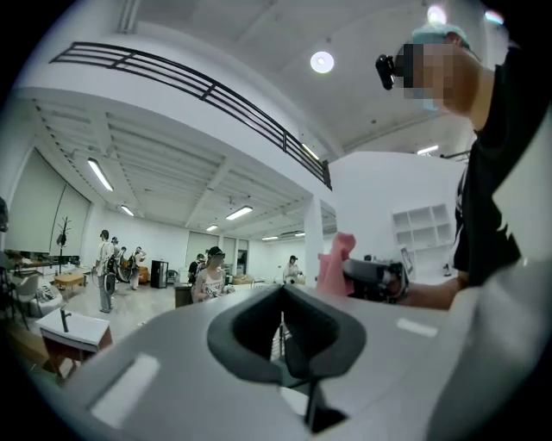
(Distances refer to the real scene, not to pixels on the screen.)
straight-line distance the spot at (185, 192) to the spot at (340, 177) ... 12.6 feet
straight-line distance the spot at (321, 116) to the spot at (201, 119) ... 14.1 feet
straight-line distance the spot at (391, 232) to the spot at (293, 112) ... 12.3 feet
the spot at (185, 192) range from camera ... 8.9 feet
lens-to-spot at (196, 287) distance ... 4.6 feet
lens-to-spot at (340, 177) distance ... 9.8 feet
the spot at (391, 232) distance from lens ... 6.3 feet
